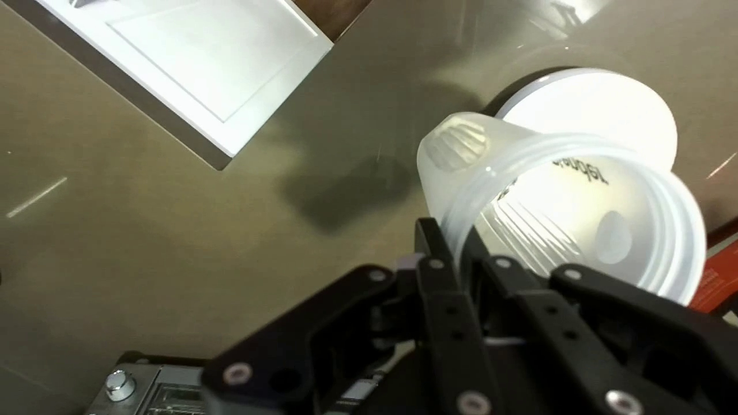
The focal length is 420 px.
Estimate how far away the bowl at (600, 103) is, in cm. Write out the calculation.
Physical size ≈ 13.0 cm
Opposite edges: (524, 86), (677, 131)
Size in the image = √((677 − 524)² + (131 − 86)²) = 159 px
Distance from the camera = focal length × physical size / size in the image = 420 × 13.0 / 159 = 34.3 cm
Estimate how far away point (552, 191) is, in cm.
22.5
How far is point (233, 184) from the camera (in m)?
0.498
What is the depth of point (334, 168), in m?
0.475
